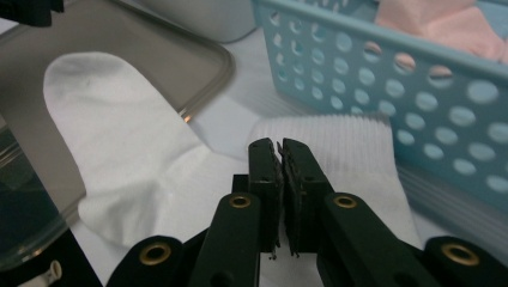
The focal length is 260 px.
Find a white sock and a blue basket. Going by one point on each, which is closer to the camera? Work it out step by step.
White sock: pixel (157, 179), depth ≈ 17.0 cm
Blue basket: pixel (351, 67), depth ≈ 13.5 cm
Depths: 13.5 < 17.0
Answer: blue basket
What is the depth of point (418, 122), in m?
0.130
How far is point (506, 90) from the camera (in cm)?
9.2
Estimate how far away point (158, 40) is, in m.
0.276
